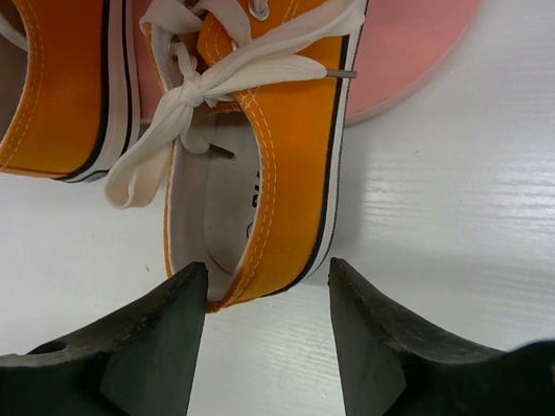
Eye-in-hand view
Could you figure out which of the spot at pixel (x=233, y=378) and the spot at pixel (x=298, y=87) is farther away?
Answer: The spot at pixel (x=233, y=378).
how much deeper in the frame is the spot at pixel (x=28, y=214) than the spot at pixel (x=67, y=362)
Answer: 10.0 in.
the depth at the spot at pixel (x=549, y=16)?
Answer: 7.7 in.
Please give distance of the spot at pixel (x=67, y=362) from the spot at pixel (x=93, y=54).
Answer: 7.4 in.
What distance separates the spot at pixel (x=93, y=54) from the camera?
Answer: 8.2 in.
Is the spot at pixel (x=375, y=187) less than 20 in from the camera?
Answer: Yep.
